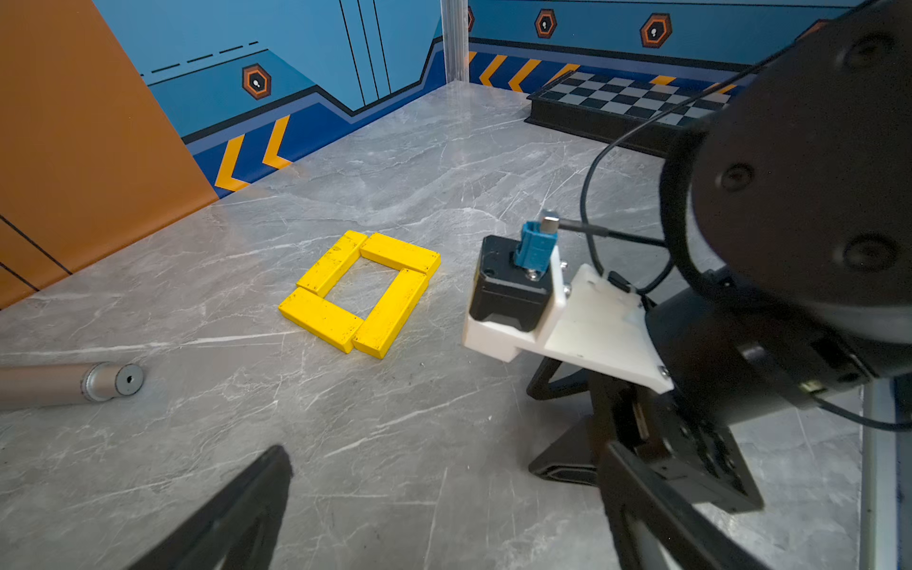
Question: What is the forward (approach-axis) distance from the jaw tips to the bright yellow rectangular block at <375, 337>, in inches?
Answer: 6.6 in.

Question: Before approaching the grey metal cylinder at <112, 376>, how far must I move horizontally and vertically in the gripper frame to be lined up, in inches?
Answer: Left 10.9 in and down 3.9 in.

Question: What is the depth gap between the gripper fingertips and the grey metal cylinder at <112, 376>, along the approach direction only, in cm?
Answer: 14.0 cm.

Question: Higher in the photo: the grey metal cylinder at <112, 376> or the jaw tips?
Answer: The grey metal cylinder at <112, 376>.

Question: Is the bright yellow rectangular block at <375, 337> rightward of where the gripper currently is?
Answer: No.

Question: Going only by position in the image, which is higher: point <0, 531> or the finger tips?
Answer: The finger tips.

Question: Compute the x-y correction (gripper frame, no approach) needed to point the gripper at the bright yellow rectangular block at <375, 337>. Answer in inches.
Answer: Left 2.5 in and down 3.3 in.

